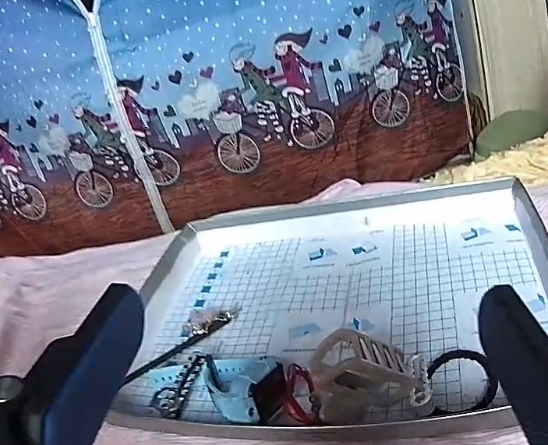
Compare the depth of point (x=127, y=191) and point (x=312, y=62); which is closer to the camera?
Point (x=312, y=62).

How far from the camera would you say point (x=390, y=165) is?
111.3 centimeters.

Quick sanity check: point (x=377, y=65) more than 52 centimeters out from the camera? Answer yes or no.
Yes.

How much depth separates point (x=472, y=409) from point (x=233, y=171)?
81.6 centimeters.

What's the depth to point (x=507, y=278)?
35.4 centimeters.

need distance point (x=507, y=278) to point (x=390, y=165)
78.6 centimeters.

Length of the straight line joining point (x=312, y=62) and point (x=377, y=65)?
14.7 centimeters.

